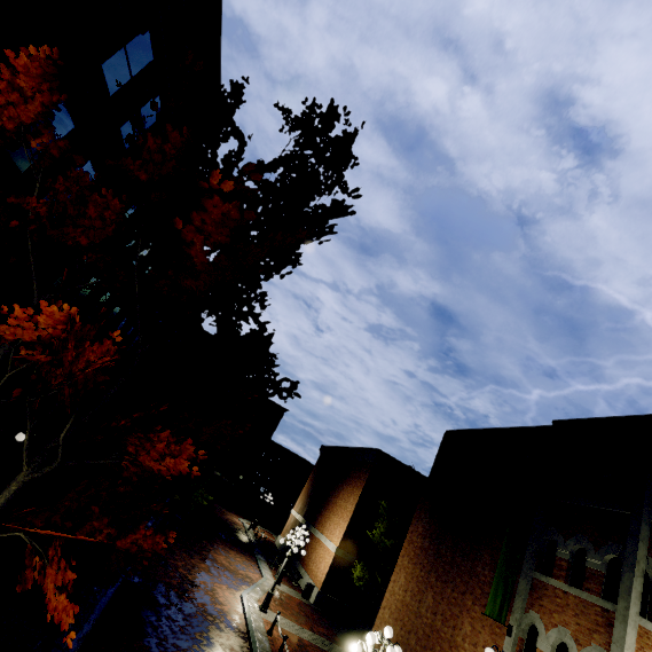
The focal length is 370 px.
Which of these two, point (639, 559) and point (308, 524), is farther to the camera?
point (308, 524)

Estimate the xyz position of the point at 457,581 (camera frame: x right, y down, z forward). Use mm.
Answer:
(5012, 9756, 13857)

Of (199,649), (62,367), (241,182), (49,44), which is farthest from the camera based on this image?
(199,649)

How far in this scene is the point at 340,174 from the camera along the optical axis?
644cm

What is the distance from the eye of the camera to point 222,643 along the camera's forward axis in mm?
12539

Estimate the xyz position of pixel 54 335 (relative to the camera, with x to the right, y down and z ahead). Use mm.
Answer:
(-3344, 114, 4445)

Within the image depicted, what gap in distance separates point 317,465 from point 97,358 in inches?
1420

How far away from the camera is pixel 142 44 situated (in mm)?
9268

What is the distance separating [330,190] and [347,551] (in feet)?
81.6

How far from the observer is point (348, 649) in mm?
19027

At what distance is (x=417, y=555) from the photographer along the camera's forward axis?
16677 millimetres

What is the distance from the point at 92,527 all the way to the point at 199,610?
40.4 ft

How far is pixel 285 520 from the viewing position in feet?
182

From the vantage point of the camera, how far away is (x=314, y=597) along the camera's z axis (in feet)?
74.1

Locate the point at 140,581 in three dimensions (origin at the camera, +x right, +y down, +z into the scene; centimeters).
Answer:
(-709, 974, 1361)

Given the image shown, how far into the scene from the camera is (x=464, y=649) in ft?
39.5

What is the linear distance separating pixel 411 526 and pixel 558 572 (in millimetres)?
8231

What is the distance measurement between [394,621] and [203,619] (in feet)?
26.4

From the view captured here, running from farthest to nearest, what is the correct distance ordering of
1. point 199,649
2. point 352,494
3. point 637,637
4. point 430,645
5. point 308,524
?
1. point 308,524
2. point 352,494
3. point 430,645
4. point 199,649
5. point 637,637

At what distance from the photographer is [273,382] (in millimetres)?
16682

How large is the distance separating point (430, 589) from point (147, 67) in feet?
67.1

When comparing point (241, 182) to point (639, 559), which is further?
point (639, 559)

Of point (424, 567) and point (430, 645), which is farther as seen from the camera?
point (424, 567)
